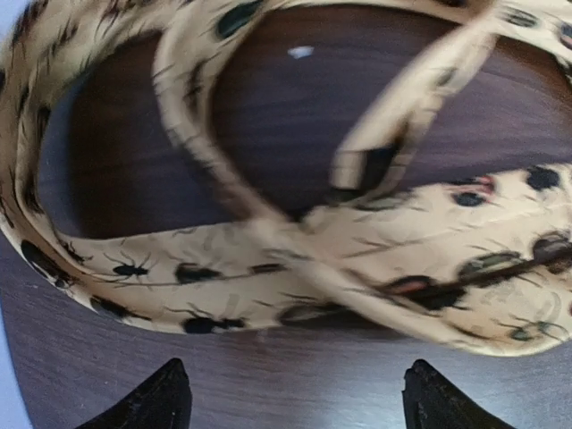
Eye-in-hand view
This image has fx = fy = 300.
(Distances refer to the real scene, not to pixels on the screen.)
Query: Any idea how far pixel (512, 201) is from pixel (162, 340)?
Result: Close to 15.5 cm.
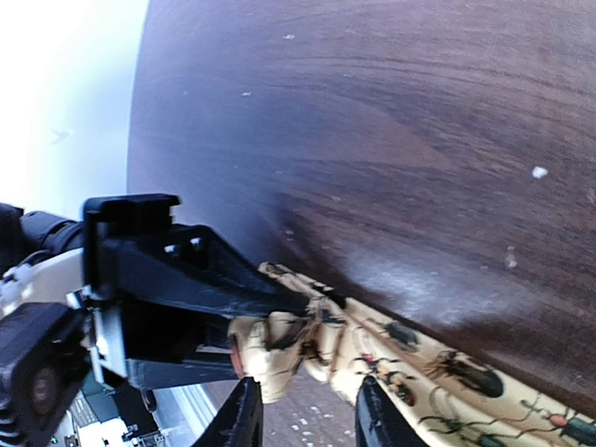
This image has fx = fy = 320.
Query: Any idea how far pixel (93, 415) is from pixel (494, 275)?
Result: Close to 116.3 cm.
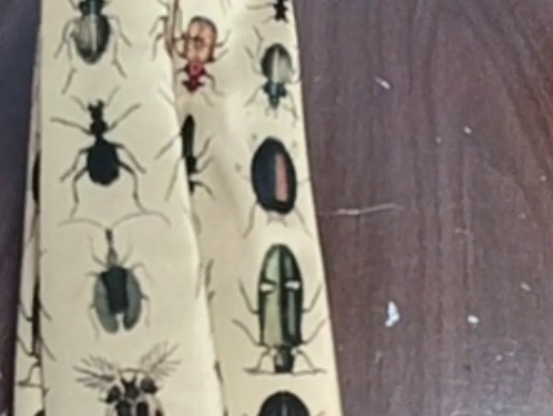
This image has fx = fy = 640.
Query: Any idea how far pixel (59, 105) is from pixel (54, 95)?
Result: Close to 0.3 cm.
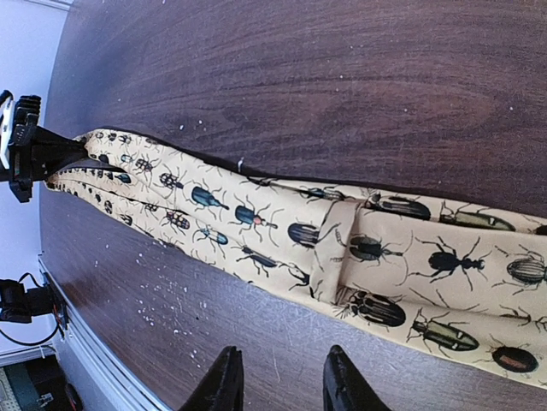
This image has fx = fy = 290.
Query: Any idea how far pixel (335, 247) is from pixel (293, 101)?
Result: Close to 7.9 cm.
